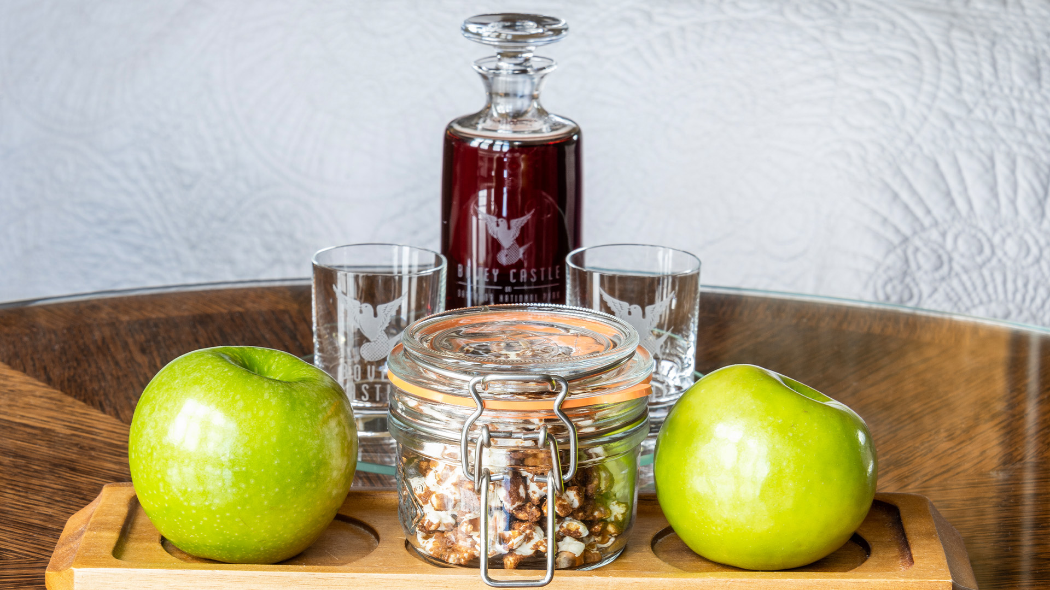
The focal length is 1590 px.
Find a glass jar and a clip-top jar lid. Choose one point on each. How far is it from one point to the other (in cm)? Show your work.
Glass jar: pixel (518, 436), depth ~ 55.9 cm
Clip-top jar lid: pixel (520, 356), depth ~ 57.4 cm
Difference in the image plane ~ 2.8 cm
Depth difference = 57.4 - 55.9 = 1.5 cm
Straight-line distance = sqrt(difference in the image plane**2 + depth difference**2) = sqrt(2.8**2 + 1.5**2) = 3.2 cm
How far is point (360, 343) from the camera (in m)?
0.726
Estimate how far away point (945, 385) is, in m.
0.832
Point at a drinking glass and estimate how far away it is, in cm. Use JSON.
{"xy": [649, 311], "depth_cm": 72.0}
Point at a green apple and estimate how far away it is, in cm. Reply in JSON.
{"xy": [241, 454], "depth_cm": 56.8}
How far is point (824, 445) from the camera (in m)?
0.572
